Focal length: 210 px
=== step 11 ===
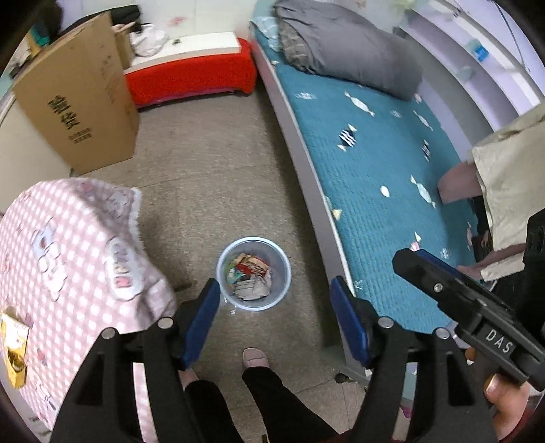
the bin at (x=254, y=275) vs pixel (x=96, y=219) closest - Pixel (x=96, y=219)
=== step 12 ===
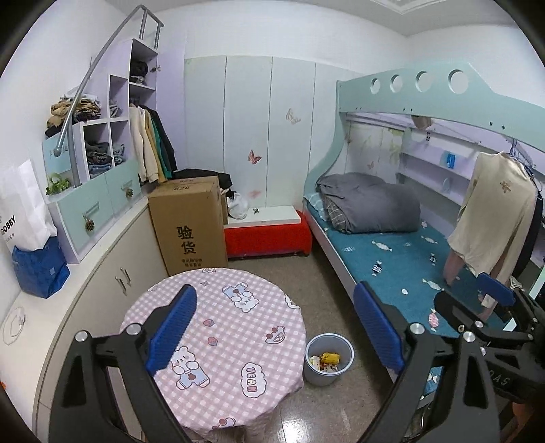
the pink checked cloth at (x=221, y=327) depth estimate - 528 millimeters
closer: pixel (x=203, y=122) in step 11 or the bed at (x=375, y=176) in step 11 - The bed at (x=375, y=176) in step 11
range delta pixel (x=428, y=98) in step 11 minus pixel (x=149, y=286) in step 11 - 778 millimeters
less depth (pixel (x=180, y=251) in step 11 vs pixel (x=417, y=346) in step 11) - Pixel (x=417, y=346) in step 11
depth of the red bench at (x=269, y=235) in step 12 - 1783 millimeters
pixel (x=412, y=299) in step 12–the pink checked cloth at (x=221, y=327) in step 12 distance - 986 millimeters
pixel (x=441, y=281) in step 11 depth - 137 millimeters
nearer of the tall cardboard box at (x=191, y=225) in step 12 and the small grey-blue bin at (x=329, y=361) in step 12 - The small grey-blue bin
